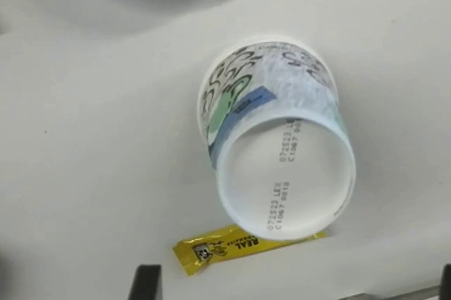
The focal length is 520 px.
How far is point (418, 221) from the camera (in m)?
0.37
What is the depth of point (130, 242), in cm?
39.0
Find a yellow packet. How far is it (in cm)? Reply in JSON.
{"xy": [226, 243], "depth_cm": 38.4}
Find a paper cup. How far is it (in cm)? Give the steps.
Pixel: (270, 121)
Endpoints: (211, 157), (343, 122)
Size in the image = sqrt((343 - 211)**2 + (157 - 122)**2) = 137 px
Real size ~ 6.2 cm
Depth = focal length * real size / size in the image = 520 * 6.2 / 137 = 23.5 cm
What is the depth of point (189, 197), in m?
0.37
